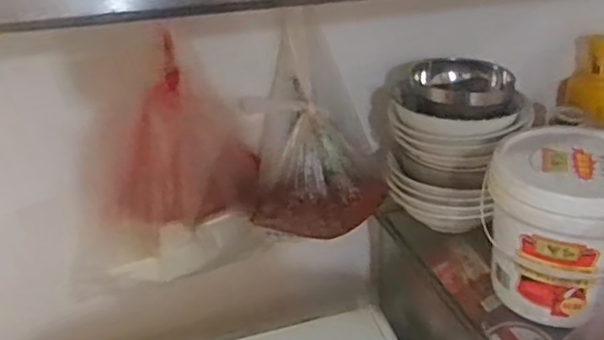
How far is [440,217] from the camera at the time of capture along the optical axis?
2.720 ft

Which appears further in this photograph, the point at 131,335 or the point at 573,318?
the point at 131,335

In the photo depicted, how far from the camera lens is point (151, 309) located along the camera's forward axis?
3.097 ft

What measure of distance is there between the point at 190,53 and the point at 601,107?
0.598m

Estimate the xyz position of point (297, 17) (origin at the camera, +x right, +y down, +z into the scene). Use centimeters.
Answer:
(-0.2, -18.4, 81.2)

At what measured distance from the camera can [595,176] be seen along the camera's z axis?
0.664 metres

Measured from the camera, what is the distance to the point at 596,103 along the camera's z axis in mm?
942

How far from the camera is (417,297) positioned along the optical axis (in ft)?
2.930

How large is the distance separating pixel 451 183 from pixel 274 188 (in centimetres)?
22.9

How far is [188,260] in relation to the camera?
82.9 centimetres

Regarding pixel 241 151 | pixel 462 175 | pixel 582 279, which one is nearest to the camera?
pixel 582 279

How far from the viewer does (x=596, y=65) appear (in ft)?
3.003

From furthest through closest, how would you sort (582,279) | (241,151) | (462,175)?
(241,151)
(462,175)
(582,279)

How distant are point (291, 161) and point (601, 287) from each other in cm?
41.1

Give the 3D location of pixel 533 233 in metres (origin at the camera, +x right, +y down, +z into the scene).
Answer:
(0.245, 0.067, 0.659)

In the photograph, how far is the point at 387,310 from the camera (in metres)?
0.983

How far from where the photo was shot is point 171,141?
0.802m

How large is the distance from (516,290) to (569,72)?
16.04 inches

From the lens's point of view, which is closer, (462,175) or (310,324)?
(462,175)

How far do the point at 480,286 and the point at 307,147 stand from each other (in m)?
0.303

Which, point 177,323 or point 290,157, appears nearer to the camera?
point 290,157

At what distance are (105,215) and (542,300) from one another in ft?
1.731

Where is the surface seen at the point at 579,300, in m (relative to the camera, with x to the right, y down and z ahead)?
(0.307, 0.145, 0.675)
